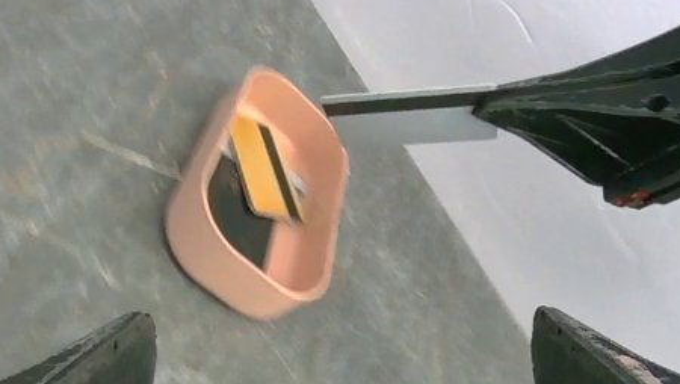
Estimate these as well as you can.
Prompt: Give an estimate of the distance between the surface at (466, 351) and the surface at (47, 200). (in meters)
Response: about 0.395 m

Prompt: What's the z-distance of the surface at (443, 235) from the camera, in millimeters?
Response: about 684 mm

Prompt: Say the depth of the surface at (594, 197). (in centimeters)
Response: about 68.8 cm

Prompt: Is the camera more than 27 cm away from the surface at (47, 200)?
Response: yes

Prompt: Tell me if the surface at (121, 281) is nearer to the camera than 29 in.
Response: yes

